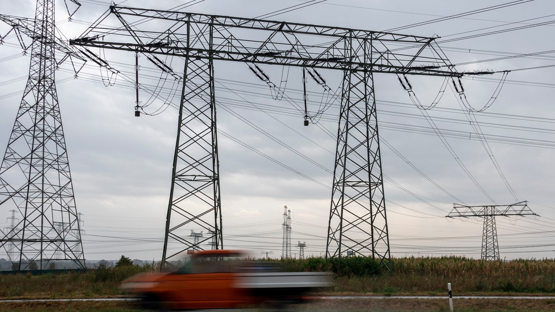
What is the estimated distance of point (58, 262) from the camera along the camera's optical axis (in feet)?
156

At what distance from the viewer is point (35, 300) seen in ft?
78.9

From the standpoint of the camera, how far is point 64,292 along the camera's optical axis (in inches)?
1077

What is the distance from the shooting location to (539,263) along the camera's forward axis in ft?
129

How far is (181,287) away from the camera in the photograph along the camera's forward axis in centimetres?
1598

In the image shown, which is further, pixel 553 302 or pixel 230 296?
pixel 553 302

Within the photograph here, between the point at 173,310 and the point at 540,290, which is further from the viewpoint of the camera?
the point at 540,290

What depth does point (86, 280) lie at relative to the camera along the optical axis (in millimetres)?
32080

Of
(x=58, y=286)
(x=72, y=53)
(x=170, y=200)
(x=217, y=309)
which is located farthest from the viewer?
(x=72, y=53)

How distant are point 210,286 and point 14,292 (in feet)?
53.8

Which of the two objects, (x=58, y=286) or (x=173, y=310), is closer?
(x=173, y=310)

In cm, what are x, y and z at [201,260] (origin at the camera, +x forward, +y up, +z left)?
(1625, -316, 224)

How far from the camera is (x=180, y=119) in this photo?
26.4 metres

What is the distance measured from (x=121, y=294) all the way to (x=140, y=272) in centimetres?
675

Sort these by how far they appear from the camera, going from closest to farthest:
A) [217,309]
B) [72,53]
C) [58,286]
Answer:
1. [217,309]
2. [58,286]
3. [72,53]

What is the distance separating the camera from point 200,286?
15.9 meters

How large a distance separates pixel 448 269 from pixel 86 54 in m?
25.8

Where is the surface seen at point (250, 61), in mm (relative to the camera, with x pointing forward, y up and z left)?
(29554, 5201, 1392)

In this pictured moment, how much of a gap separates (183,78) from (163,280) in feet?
44.7

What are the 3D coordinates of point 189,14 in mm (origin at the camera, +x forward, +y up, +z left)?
(28477, 7387, 4525)

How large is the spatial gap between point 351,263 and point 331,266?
4.14ft

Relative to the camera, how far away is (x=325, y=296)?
22.7m

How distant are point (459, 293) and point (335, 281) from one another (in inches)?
284
